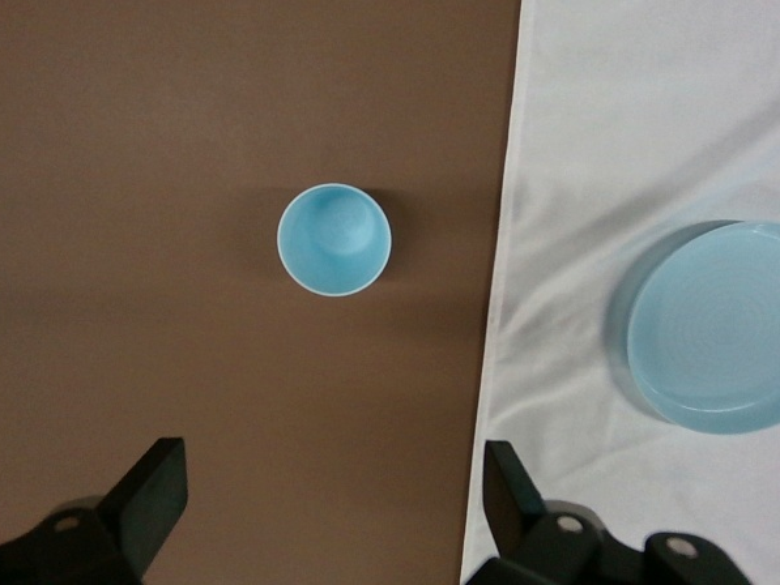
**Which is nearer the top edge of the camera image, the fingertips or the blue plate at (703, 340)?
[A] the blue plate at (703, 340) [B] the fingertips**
A

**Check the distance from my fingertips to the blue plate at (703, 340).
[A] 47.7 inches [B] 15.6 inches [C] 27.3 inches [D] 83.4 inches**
B

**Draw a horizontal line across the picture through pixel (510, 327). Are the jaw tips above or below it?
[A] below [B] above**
A

